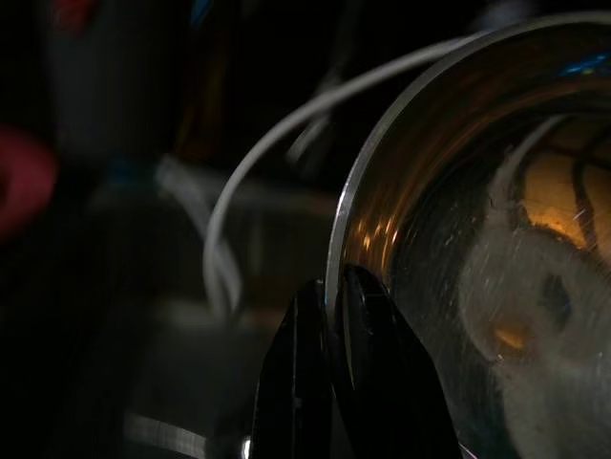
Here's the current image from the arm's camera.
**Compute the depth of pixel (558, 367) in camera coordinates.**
It's about 0.128 metres away.

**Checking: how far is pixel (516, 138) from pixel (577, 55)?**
~0.028 metres

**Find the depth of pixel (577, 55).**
It's roughly 0.115 metres from the lens.

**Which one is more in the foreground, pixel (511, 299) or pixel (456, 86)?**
Pixel (456, 86) sits closer.

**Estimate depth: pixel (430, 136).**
About 0.119 metres from the camera.

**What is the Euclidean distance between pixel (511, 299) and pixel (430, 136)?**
I get 0.063 metres.

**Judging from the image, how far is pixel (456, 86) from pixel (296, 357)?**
Roughly 0.085 metres.

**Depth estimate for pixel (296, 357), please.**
Maybe 0.075 metres.

